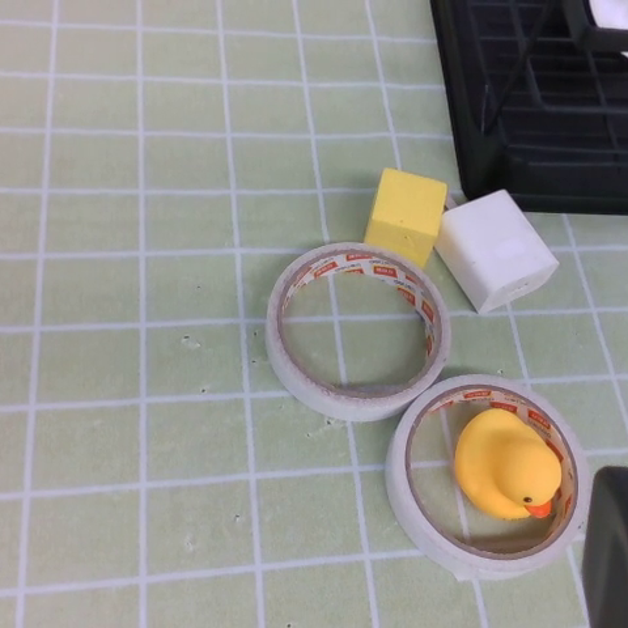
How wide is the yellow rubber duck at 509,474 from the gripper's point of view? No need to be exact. 0.05m
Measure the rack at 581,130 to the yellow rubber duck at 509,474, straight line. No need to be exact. 0.24m
